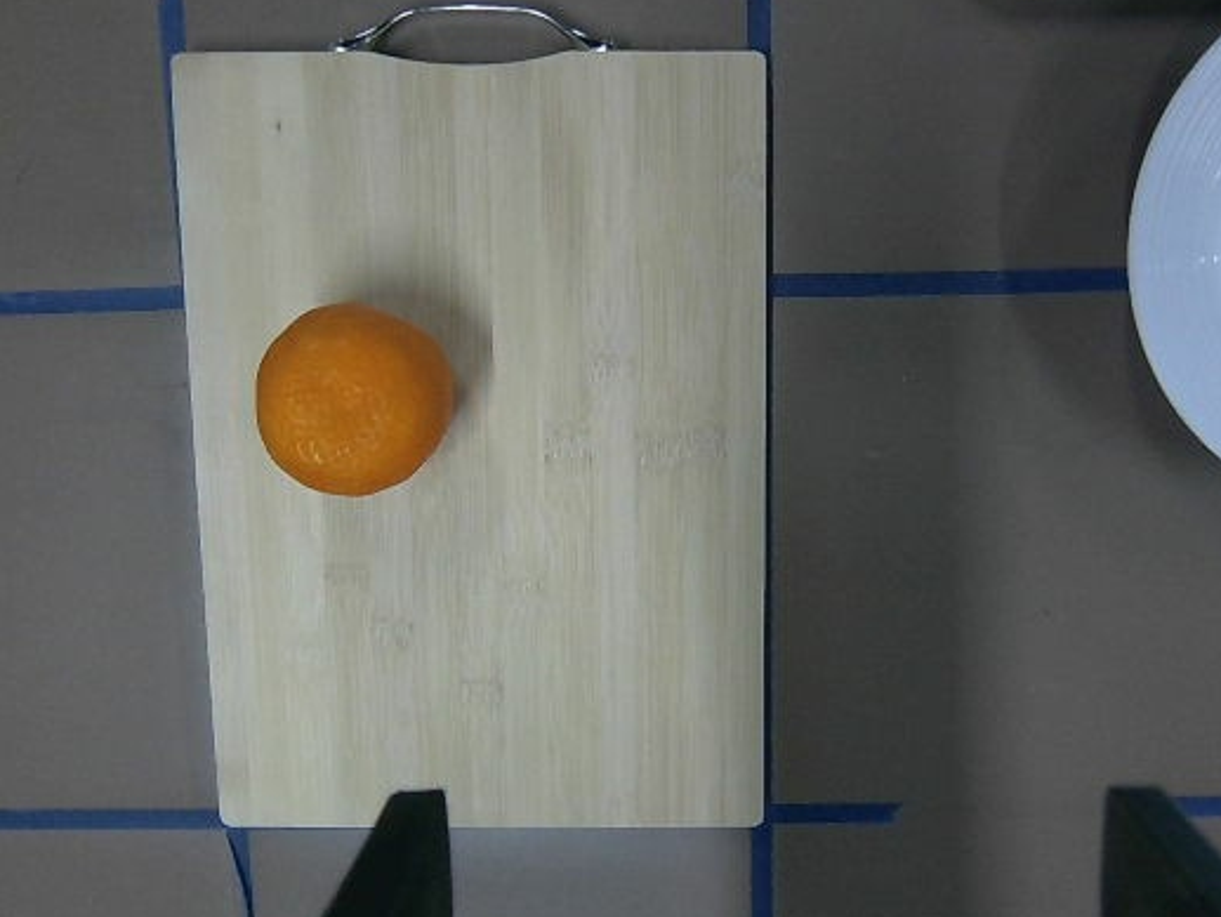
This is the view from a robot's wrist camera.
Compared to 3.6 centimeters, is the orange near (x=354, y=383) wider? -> yes
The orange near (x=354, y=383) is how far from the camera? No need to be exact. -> 39 centimeters
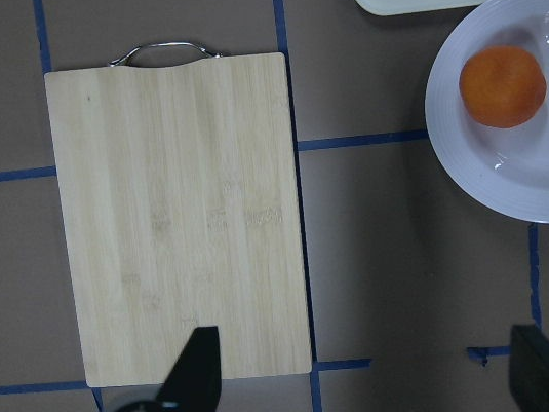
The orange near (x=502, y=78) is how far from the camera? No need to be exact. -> 42 centimeters
